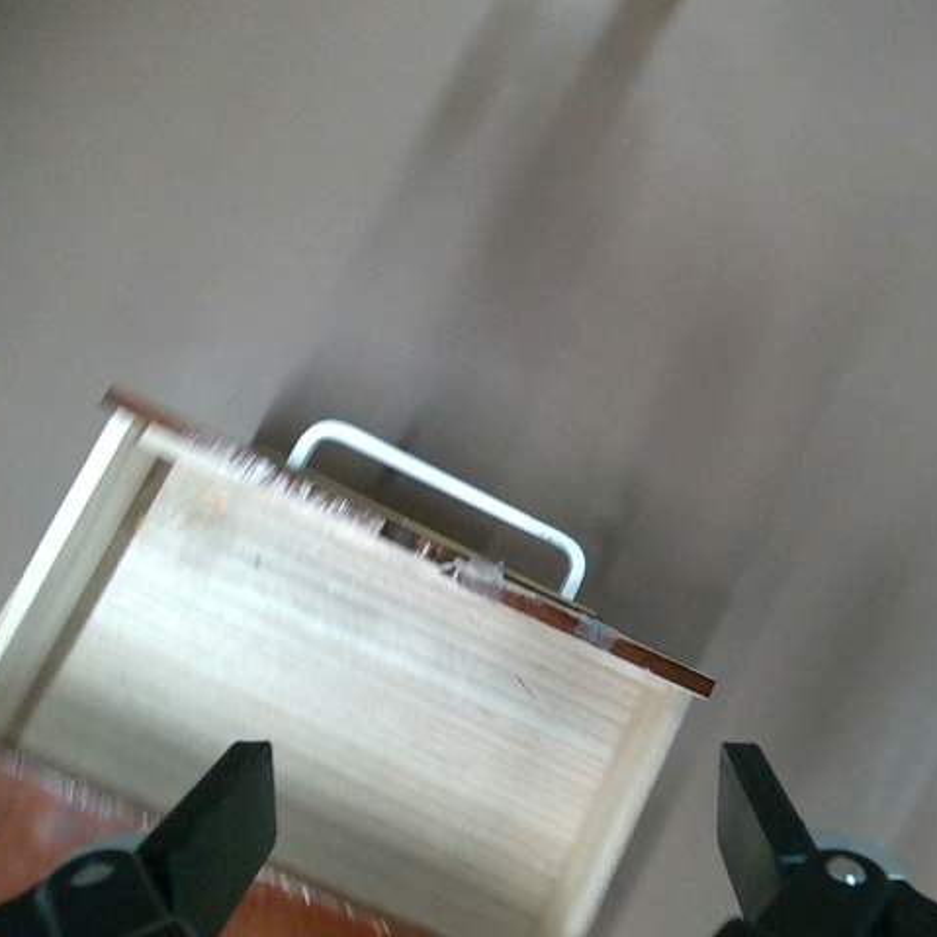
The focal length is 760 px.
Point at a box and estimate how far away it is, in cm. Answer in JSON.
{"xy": [472, 736], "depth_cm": 43.4}
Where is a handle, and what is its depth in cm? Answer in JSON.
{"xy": [568, 544], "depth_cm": 54.6}
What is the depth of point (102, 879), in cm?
10.5
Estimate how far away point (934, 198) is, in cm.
58.9
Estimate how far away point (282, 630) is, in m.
0.420
